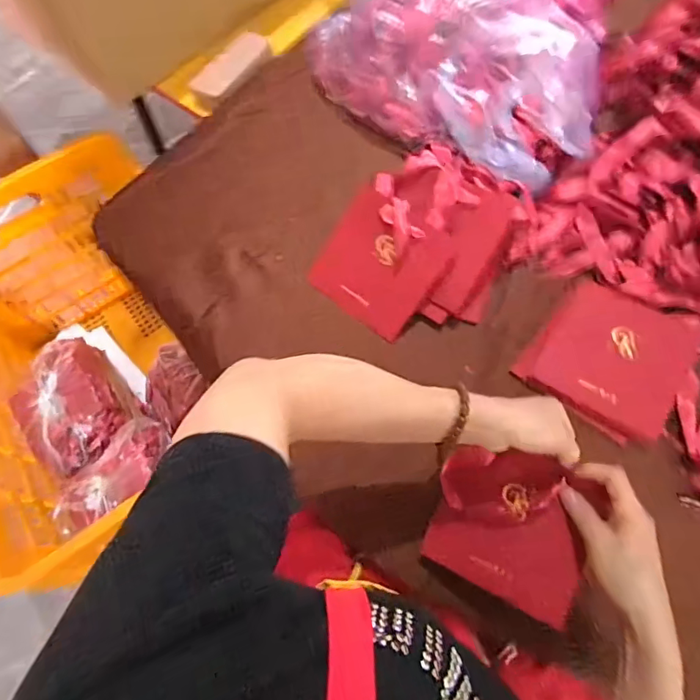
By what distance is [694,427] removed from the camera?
52.4 cm

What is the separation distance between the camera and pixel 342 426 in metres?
0.370

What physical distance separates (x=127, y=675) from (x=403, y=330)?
1.486 ft

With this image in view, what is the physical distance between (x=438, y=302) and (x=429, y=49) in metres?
0.342

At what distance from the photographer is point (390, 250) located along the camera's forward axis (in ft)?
1.877

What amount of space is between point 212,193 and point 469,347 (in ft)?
1.473

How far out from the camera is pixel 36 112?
1634 millimetres

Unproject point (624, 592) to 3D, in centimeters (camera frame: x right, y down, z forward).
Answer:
(22.0, 19.4, 38.5)

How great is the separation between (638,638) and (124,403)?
890mm

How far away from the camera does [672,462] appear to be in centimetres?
51.3

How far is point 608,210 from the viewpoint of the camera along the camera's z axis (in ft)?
1.878

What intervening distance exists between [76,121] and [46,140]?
119 mm

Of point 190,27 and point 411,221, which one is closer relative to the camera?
point 411,221

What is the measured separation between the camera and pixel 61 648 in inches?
7.25

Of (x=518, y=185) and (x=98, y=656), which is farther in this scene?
(x=518, y=185)

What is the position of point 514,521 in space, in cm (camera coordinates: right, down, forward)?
(15.7, 16.4, 45.7)

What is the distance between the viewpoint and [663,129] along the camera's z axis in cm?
54.0

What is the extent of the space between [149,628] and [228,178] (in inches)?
25.91

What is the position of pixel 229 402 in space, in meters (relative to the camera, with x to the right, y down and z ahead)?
(-0.082, 0.036, 0.329)

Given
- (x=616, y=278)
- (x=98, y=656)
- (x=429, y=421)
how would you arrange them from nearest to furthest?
1. (x=98, y=656)
2. (x=429, y=421)
3. (x=616, y=278)

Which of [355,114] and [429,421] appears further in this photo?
[355,114]

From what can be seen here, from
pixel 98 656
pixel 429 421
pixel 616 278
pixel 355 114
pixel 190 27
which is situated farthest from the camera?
pixel 190 27

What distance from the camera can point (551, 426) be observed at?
0.419 meters
